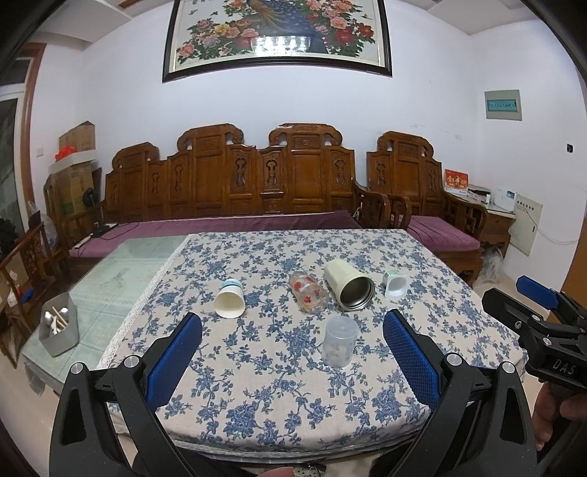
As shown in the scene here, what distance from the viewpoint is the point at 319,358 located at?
38.5 cm

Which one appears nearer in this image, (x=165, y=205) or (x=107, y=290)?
(x=107, y=290)

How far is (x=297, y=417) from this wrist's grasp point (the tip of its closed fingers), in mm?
264

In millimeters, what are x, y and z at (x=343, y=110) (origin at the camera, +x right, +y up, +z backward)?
(375, 1029, -1417)

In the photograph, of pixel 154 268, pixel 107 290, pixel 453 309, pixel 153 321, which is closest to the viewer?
pixel 153 321

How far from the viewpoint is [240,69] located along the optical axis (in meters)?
1.251

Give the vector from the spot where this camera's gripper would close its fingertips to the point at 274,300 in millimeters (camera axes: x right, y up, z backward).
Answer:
(-45, -91, -414)

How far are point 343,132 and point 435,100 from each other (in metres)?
0.965

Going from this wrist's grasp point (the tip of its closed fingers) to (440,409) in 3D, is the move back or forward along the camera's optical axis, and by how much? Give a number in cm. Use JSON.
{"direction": "back", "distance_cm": 8.7}

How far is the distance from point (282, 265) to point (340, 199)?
40.58 inches

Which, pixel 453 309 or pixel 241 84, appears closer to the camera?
pixel 453 309

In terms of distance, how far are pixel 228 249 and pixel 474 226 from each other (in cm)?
155.3

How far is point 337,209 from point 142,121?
1.761 meters

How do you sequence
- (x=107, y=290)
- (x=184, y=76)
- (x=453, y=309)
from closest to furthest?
(x=453, y=309) → (x=107, y=290) → (x=184, y=76)

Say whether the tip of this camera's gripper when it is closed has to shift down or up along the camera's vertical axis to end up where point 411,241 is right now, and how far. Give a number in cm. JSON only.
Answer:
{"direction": "up", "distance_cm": 6.6}

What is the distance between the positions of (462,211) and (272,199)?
1.419 meters

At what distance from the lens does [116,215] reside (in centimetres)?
149.8

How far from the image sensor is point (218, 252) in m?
0.777

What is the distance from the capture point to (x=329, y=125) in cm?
144.5

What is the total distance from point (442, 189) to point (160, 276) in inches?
78.27

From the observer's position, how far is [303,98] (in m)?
1.375

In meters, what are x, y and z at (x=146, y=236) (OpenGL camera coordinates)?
(-0.940, 0.085, -1.230)

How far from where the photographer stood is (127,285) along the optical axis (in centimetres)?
57.3

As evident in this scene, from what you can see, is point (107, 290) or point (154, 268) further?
point (154, 268)

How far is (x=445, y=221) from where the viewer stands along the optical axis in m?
1.511

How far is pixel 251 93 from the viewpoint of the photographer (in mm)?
1340

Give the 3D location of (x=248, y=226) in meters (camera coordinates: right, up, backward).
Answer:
(-0.272, 0.140, -1.362)
